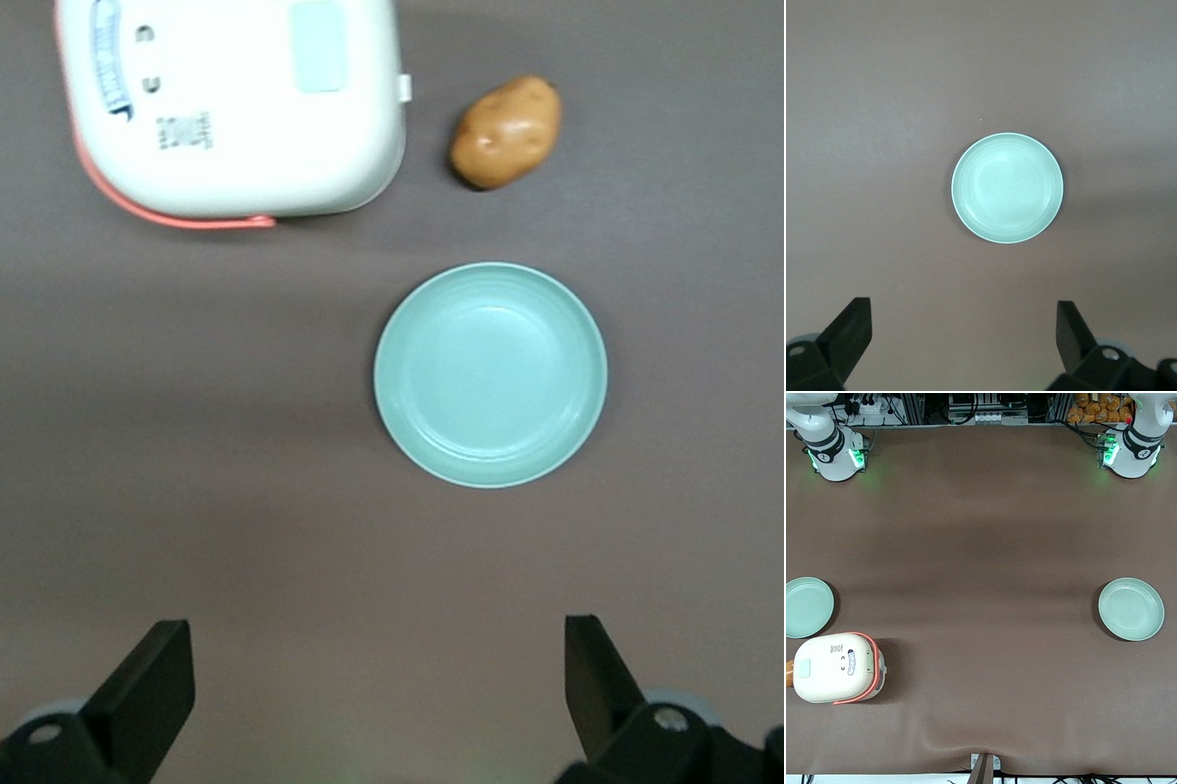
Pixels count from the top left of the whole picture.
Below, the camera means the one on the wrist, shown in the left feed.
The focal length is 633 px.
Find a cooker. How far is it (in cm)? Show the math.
Position in the image: (230, 108)
Edge pixels: (69, 115), (405, 115)
Apparent span = 405 − 69 = 336 px
True span ≈ 19.5 cm
Depth = focal length × true span / apparent span = 633 × 19.5 / 336 = 36.7 cm
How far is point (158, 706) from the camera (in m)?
0.120
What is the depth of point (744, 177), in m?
0.521
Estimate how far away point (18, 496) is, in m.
0.599
